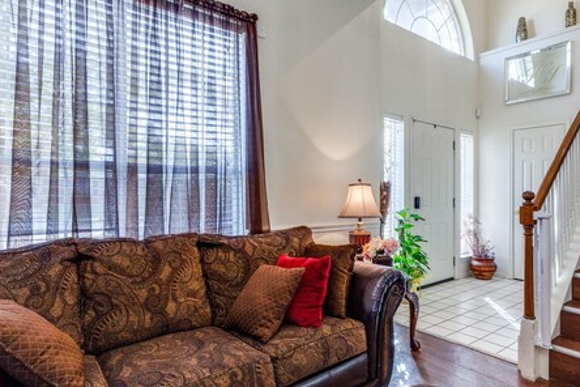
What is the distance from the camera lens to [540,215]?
7.50ft

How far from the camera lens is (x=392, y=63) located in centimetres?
421

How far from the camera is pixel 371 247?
3056mm

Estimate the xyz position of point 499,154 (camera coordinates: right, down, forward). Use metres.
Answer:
(2.86, -0.52, 5.01)

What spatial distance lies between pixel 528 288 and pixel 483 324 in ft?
3.52

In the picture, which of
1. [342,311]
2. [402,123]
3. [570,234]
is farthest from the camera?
[402,123]

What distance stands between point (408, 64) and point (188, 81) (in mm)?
2802

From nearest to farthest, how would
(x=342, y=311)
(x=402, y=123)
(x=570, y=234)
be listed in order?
(x=342, y=311) → (x=570, y=234) → (x=402, y=123)

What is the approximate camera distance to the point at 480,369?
244 centimetres

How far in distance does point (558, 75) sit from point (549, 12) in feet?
2.88

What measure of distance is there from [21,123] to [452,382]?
2.76m

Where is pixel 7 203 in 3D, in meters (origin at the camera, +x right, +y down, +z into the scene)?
(-1.32, 0.05, 2.04)

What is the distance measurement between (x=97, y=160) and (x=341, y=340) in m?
1.63

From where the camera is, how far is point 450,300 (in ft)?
13.3

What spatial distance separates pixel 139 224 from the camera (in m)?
2.38

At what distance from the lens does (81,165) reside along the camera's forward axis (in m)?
2.22

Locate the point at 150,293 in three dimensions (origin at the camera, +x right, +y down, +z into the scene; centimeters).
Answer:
(-67, 49, 203)

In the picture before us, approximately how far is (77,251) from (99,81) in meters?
0.93

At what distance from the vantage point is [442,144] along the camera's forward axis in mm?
4777

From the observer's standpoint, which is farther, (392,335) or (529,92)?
(529,92)

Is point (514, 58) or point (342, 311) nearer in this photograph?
point (342, 311)

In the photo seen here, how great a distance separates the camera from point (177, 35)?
99.6 inches

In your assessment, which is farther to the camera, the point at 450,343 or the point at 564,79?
the point at 564,79
